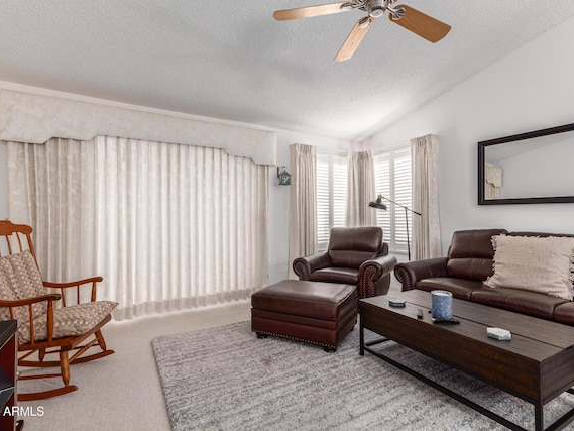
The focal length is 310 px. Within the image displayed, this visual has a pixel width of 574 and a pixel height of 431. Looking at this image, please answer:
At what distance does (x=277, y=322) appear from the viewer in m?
2.76

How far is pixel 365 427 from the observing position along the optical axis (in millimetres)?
1632

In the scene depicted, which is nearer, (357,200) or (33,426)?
(33,426)

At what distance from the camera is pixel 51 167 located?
3159mm

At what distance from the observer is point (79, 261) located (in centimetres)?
328

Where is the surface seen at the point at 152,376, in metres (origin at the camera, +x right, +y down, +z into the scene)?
(-0.96, 1.16, 2.25)

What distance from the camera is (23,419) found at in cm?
179

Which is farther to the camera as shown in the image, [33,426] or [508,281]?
[508,281]

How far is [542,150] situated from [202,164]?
3.84 meters

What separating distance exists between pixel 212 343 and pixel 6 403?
155cm

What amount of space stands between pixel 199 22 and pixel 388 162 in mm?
3387

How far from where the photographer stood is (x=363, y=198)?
5222mm

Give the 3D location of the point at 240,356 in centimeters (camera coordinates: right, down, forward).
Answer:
(-37, 114, 250)

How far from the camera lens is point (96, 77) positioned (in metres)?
3.04

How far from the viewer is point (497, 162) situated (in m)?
3.50

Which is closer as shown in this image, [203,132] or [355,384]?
[355,384]

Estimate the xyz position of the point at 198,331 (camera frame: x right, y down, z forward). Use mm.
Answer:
(-877, 1152, 3088)

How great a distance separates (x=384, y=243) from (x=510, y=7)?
2.73m

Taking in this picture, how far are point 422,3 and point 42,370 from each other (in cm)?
423

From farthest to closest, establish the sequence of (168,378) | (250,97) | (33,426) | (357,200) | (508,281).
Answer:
(357,200), (250,97), (508,281), (168,378), (33,426)

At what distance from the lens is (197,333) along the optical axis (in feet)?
9.94

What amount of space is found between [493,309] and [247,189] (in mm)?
3141

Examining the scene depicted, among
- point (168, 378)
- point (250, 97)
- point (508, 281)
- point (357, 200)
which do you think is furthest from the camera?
point (357, 200)
